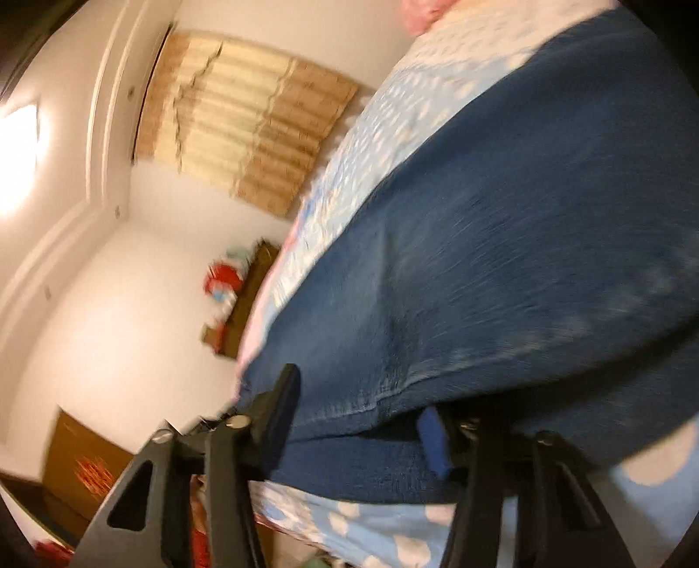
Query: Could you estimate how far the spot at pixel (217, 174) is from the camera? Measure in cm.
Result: approx. 221.5 cm
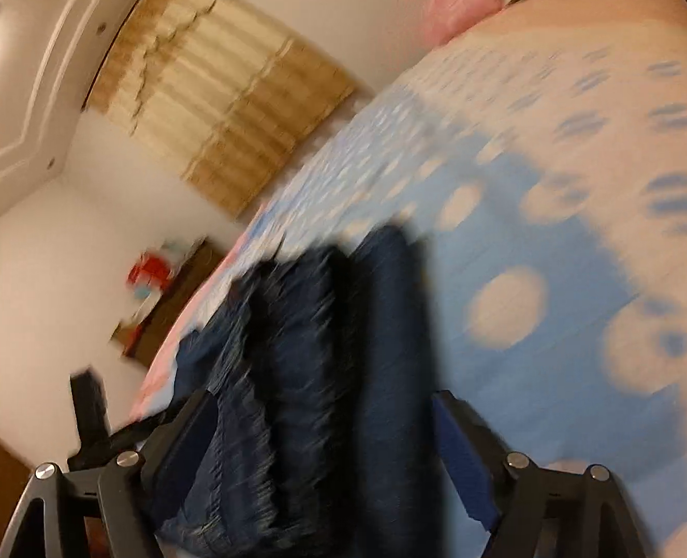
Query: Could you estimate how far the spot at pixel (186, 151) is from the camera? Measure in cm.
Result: approx. 225.5 cm
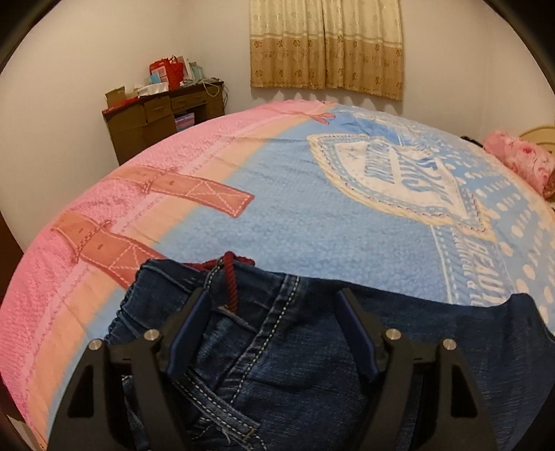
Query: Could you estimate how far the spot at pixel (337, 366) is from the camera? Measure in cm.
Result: approx. 8.5 cm
